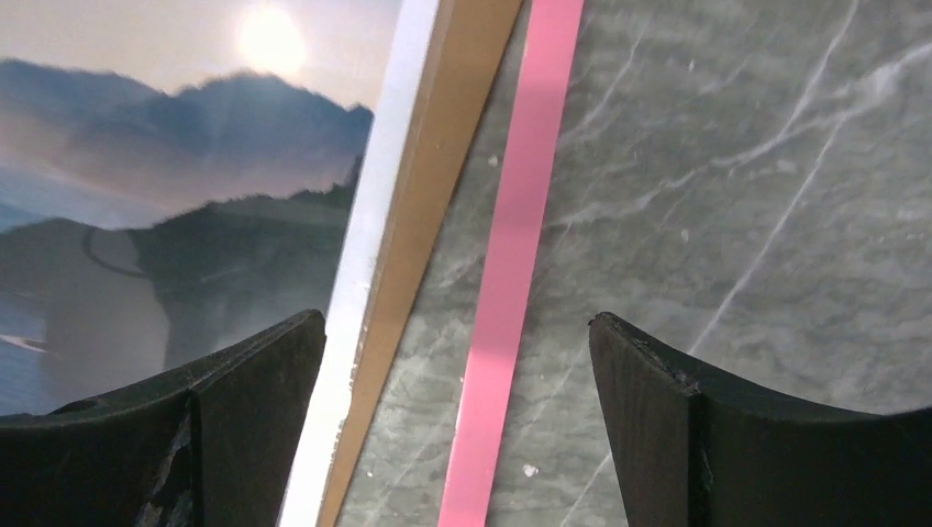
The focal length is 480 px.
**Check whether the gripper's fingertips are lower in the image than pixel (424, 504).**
Nope.

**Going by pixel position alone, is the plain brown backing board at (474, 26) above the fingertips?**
Yep.

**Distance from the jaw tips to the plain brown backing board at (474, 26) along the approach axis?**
Still 13 cm.

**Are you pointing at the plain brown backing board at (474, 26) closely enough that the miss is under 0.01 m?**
Nope

